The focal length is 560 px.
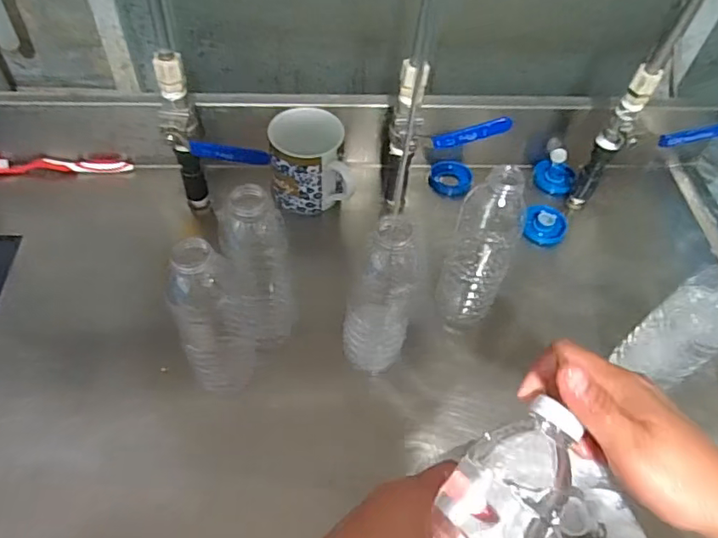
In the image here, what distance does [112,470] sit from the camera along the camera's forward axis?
1.668 ft

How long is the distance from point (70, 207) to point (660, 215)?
0.814 metres

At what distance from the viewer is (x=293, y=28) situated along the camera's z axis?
721 mm

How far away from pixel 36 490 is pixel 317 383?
0.272 meters

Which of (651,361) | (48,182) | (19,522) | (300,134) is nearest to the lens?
(19,522)

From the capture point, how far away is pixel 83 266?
2.146 ft

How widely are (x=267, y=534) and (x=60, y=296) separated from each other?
13.49 inches

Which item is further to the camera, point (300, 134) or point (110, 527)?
point (300, 134)

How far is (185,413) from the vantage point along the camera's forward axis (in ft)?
1.769

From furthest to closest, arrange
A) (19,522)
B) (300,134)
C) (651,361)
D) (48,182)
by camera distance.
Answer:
(48,182)
(300,134)
(651,361)
(19,522)

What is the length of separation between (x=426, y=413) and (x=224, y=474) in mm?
209

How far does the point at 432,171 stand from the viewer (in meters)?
0.760

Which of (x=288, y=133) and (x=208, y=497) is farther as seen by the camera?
(x=288, y=133)

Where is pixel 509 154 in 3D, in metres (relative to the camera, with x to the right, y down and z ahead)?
(0.218, -0.167, 0.812)

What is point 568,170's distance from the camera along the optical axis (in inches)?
30.17

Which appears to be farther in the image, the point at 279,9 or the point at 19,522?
the point at 279,9

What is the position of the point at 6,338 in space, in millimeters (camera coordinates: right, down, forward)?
(-361, 71, 566)

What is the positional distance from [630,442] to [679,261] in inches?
24.04

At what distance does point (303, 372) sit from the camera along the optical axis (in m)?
0.589

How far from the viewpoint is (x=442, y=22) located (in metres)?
0.745

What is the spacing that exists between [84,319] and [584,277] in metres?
0.709

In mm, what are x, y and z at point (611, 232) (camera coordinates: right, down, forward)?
(384, -55, 852)

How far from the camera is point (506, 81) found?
0.783 m
